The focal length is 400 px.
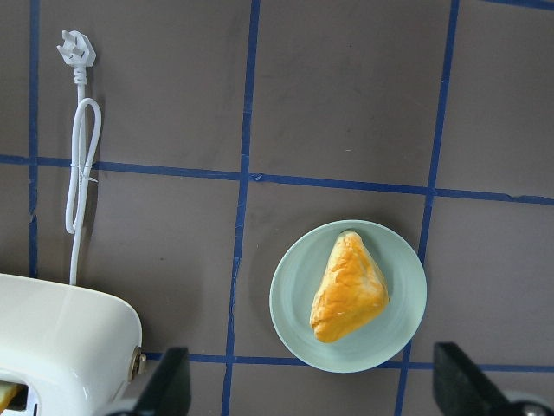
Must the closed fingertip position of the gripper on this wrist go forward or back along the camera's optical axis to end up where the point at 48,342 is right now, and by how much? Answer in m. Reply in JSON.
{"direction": "forward", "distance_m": 0.196}

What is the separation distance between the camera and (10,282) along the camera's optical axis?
44.5cm

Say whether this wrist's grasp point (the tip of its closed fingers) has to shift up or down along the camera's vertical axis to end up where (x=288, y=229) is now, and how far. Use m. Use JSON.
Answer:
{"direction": "up", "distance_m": 0.030}

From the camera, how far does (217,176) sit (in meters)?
0.48

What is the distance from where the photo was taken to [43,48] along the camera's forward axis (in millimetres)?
447

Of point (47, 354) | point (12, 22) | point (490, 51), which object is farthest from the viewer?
point (490, 51)

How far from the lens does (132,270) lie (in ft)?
1.62

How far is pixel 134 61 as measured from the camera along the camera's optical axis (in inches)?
17.98

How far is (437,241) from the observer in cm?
52.1

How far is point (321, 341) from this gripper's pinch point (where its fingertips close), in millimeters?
355

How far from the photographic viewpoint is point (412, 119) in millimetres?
493

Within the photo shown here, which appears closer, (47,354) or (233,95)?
(47,354)

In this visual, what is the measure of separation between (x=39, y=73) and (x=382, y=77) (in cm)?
39.7

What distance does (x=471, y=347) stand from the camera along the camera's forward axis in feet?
1.80

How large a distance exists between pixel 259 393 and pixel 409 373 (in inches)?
8.15

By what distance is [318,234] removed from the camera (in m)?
0.49

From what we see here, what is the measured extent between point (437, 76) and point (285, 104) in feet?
0.62

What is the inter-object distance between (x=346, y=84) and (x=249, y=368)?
38.2cm

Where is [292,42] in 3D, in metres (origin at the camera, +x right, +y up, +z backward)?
(0.012, 0.190, -0.468)

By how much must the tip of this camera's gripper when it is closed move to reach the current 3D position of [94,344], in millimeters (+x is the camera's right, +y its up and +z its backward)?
(-189, -72, -220)

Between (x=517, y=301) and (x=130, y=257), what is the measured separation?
20.24 inches

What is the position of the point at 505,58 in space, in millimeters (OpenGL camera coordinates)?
(276, 181, -492)

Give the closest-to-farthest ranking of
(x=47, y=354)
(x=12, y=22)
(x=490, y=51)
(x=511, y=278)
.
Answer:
(x=47, y=354) < (x=12, y=22) < (x=490, y=51) < (x=511, y=278)

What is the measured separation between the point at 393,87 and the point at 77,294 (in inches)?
17.38

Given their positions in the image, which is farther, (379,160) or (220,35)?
(379,160)

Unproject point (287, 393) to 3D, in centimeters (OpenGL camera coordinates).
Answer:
(0.8, -25.2, -53.6)
